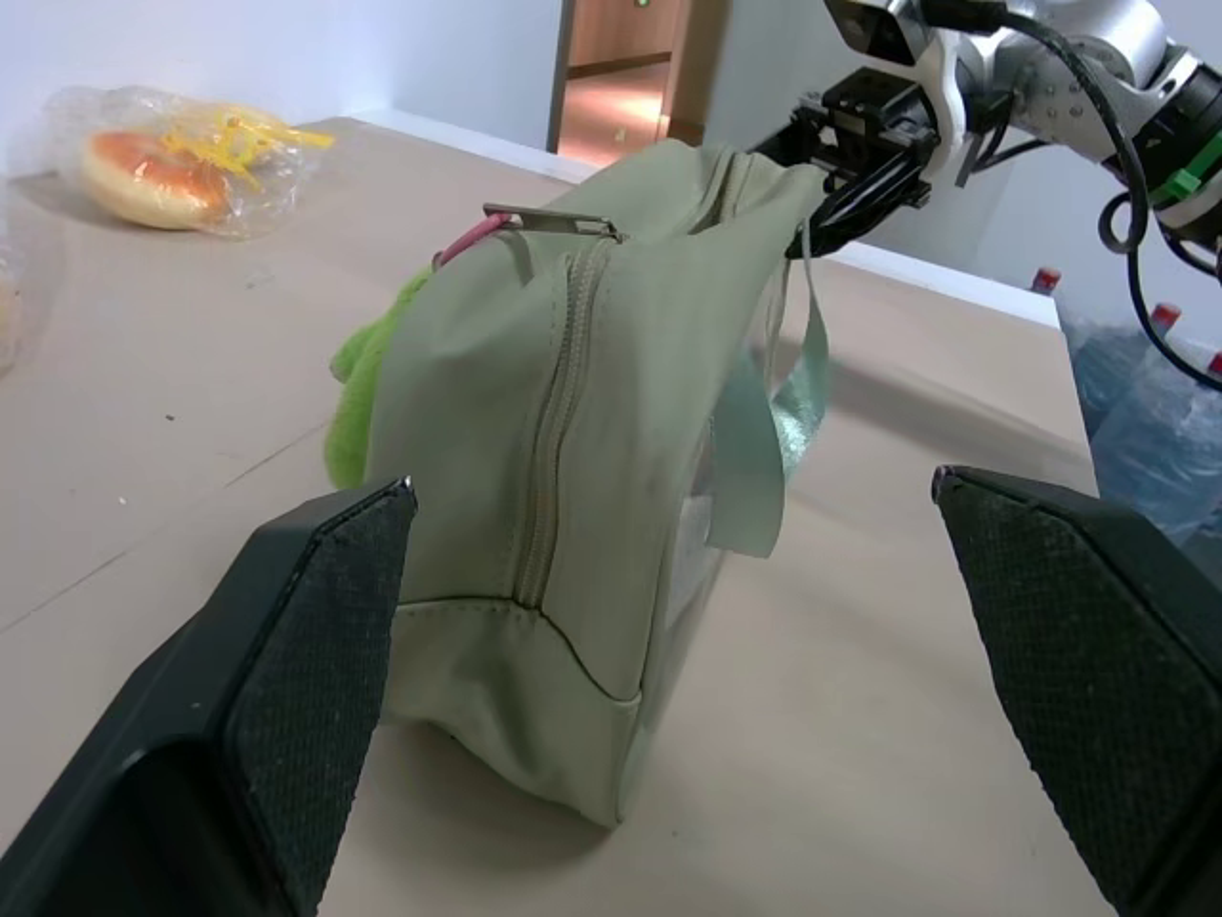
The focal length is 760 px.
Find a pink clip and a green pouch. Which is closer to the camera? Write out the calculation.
Pink clip: pixel (489, 224), depth ≈ 19.5 cm
Green pouch: pixel (592, 438), depth ≈ 17.0 cm
Compare the depths: 17.0 < 19.5
Closer: green pouch
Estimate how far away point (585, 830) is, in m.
0.224
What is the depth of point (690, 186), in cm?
26.2
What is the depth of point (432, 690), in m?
0.201
